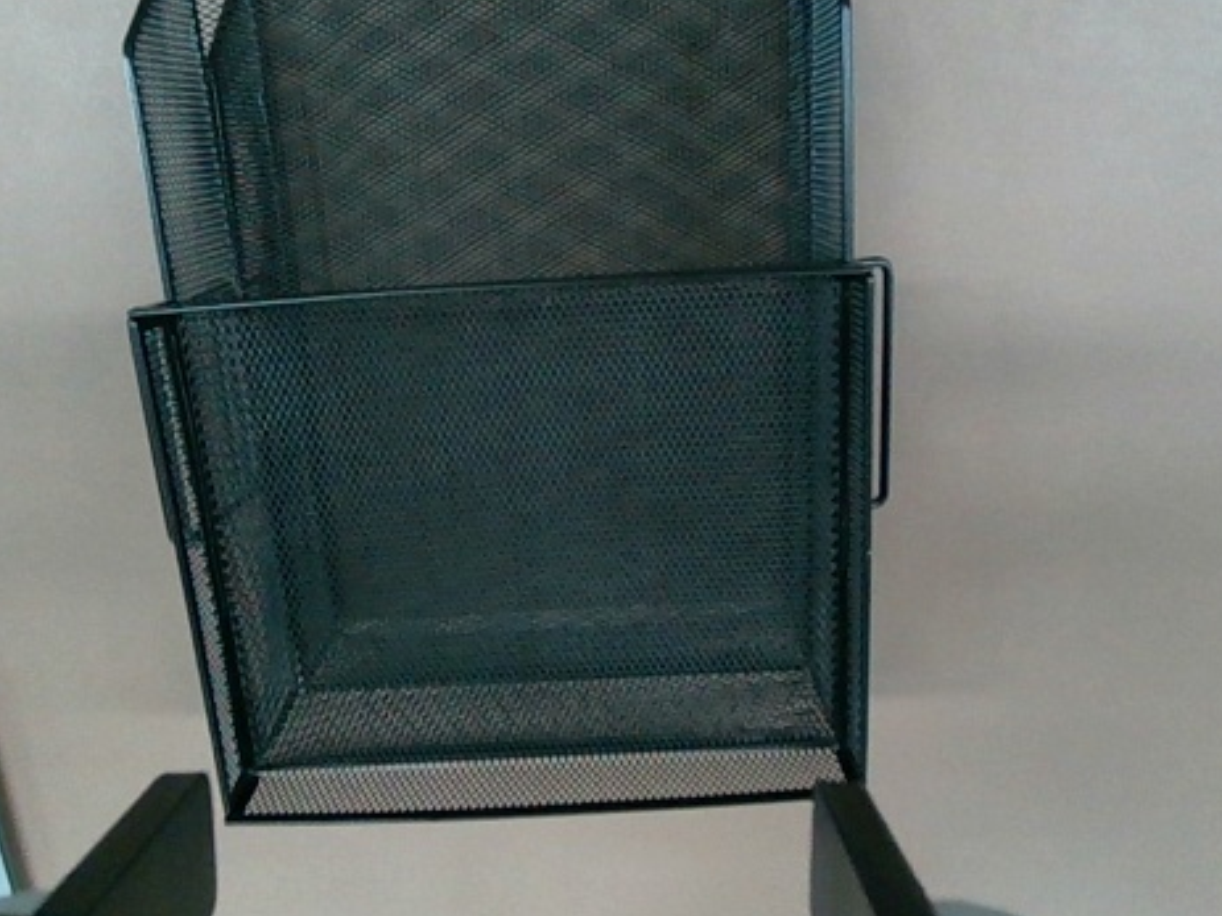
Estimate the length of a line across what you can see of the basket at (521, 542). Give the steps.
Real size ≈ 25.3 cm
Edges: (179, 565), (867, 528)
Size in the image = √((867 − 179)² + (565 − 528)²) = 689 px
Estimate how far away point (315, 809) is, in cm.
39.8
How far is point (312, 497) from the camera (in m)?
0.502
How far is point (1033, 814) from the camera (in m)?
0.559
